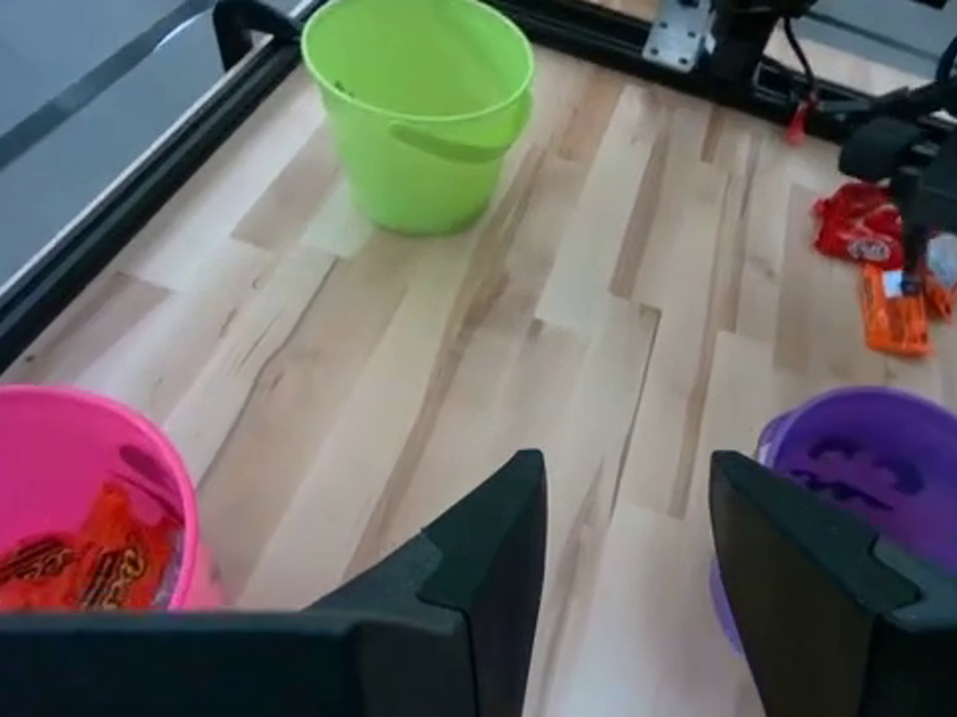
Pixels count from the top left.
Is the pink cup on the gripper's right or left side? left
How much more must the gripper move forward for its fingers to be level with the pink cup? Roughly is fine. approximately 0.14 metres
